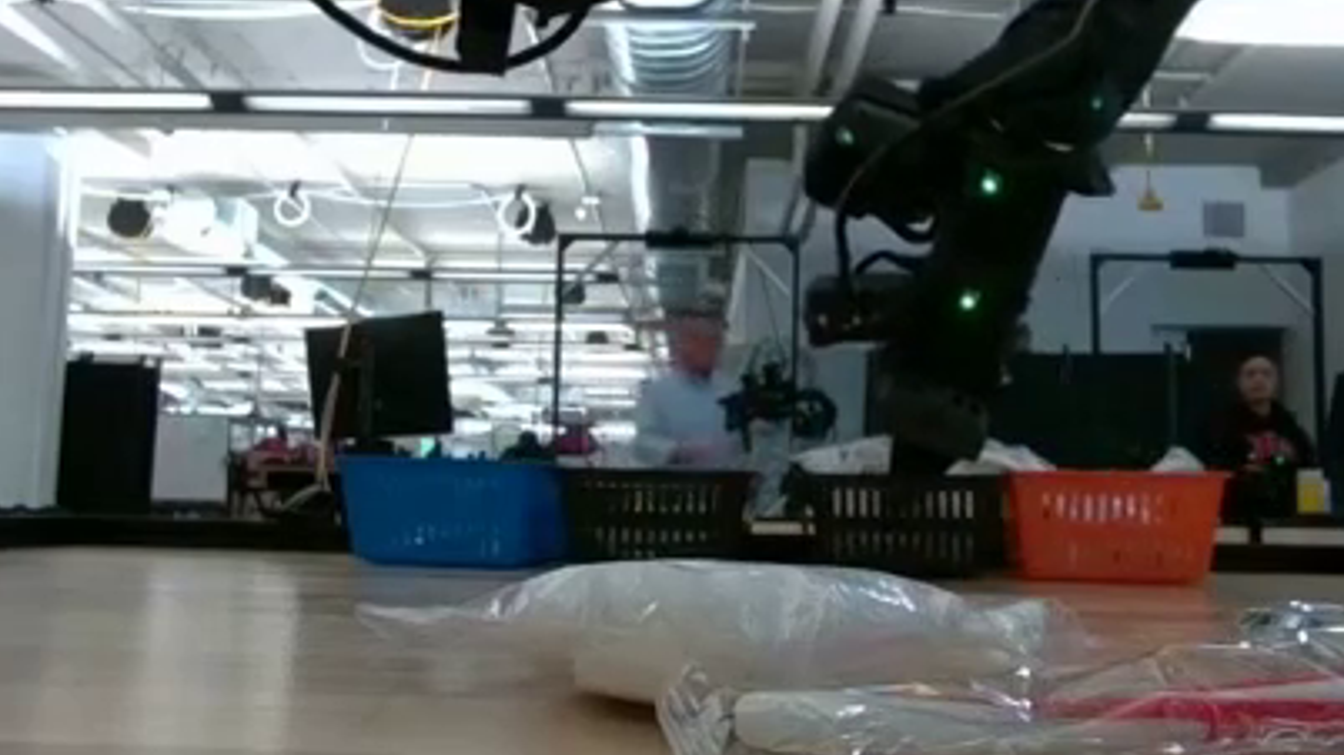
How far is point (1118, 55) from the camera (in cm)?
51.4
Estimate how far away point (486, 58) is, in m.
0.425
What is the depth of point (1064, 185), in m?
0.523
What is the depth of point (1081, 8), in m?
0.520
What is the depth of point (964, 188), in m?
0.544
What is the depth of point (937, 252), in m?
0.560
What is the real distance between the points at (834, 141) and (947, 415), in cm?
16.8
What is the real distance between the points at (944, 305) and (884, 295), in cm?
3.2
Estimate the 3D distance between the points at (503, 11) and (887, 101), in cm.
23.7
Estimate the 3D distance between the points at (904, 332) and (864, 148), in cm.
9.9
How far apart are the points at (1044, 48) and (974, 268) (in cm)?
10.8
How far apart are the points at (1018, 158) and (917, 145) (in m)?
0.053
